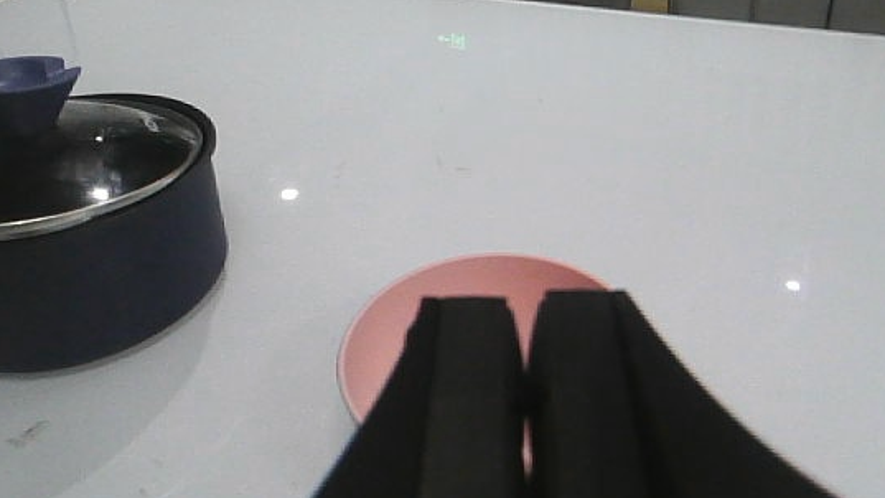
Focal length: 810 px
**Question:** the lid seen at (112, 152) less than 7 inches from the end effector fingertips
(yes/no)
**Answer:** No

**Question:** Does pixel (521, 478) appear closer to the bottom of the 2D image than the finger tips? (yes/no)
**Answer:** Yes

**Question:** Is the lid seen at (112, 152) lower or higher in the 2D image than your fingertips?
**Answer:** Higher

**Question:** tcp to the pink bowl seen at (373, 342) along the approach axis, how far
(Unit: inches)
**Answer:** 8.9 inches

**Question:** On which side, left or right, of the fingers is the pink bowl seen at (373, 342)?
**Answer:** Left

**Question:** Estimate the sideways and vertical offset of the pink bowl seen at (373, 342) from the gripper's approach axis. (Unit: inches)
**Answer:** Left: 2.6 inches; down: 6.1 inches

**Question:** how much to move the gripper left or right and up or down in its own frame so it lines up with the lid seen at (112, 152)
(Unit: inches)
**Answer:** Left: 8.5 inches; down: 3.6 inches

